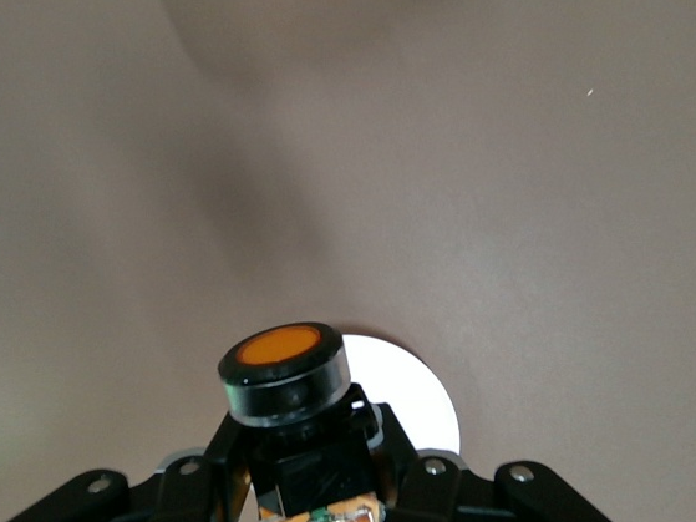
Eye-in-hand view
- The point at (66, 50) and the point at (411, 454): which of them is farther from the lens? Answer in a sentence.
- The point at (66, 50) is further away.
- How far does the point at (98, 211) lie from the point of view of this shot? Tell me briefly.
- 40.9 centimeters, roughly.
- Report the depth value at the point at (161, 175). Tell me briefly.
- Approximately 40.4 centimeters.
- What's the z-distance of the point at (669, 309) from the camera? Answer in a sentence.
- Its depth is about 40.2 centimeters.
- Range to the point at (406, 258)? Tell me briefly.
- 40.5 centimeters or so.
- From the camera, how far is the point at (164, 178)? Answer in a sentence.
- That's 40.4 centimeters.
